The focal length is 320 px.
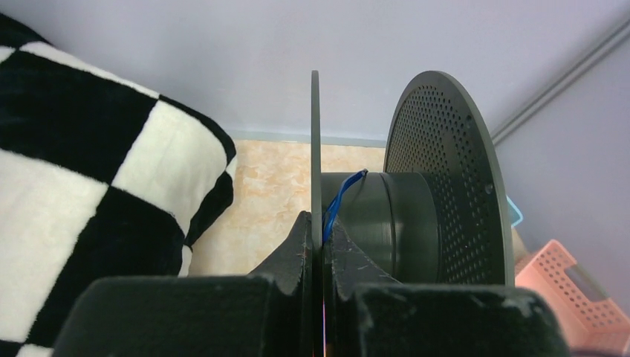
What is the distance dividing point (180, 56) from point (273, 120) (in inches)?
8.82

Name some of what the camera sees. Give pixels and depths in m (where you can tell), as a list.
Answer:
- thin dark blue cable (338, 201)
- spool core (386, 215): 0.168 m

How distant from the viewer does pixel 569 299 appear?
693 millimetres

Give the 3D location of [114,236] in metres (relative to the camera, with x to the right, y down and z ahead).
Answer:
(-0.207, 0.058, 0.319)

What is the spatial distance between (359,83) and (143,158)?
16.92 inches

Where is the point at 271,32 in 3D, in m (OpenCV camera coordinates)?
(-0.079, -0.236, 0.516)

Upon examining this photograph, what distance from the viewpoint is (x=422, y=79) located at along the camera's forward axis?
0.181m

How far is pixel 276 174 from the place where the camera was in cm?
64.3

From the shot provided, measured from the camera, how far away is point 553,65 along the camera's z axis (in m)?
0.713

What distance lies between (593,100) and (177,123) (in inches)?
33.30

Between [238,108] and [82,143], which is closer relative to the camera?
[82,143]

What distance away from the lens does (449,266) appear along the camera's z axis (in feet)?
0.480

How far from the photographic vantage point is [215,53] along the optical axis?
528mm

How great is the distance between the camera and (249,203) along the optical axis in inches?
23.14

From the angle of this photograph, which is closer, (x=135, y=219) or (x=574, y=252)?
(x=135, y=219)

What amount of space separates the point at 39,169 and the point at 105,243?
0.306 ft

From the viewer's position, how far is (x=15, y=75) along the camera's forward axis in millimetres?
352

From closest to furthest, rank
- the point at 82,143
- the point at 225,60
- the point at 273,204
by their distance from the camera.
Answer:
1. the point at 82,143
2. the point at 225,60
3. the point at 273,204
